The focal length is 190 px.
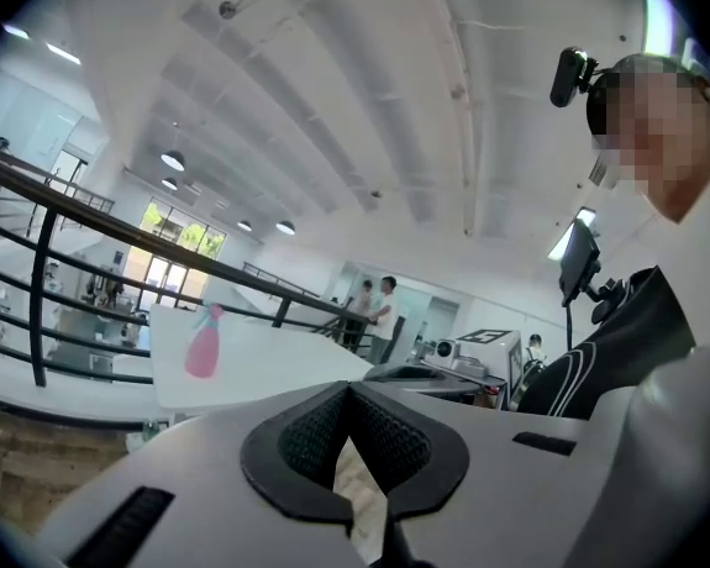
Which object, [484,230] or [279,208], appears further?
[279,208]

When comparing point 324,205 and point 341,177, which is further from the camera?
point 324,205

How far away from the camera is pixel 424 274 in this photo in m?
3.92

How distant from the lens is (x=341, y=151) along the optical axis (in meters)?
3.35

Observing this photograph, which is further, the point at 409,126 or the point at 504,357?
the point at 409,126

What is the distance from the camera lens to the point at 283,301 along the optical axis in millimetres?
1297

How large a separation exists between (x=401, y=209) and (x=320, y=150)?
7.911ft

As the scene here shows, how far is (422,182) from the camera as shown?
3224 millimetres

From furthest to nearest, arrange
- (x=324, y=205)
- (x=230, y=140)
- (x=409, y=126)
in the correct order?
(x=324, y=205)
(x=230, y=140)
(x=409, y=126)

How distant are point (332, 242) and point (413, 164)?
3.06m

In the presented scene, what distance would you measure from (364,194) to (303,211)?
2632mm

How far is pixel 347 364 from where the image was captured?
105.7cm

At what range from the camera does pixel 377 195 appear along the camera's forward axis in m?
2.93

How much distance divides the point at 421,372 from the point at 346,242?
5.10m

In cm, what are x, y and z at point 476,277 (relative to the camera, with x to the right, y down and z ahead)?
(242.4, -15.0, 341.7)

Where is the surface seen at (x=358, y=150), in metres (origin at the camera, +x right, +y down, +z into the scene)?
(0.099, -2.584, 3.182)

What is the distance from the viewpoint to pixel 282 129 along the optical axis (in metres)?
3.08

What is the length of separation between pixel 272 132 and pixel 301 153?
81.3cm

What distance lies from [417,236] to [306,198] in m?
3.44

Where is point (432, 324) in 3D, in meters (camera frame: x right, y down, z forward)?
(2.369, 1.204, 5.399)

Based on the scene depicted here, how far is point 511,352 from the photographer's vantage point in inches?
5.98

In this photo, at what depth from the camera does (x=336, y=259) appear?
528.1cm

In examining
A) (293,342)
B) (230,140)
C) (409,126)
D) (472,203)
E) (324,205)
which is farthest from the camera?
(324,205)
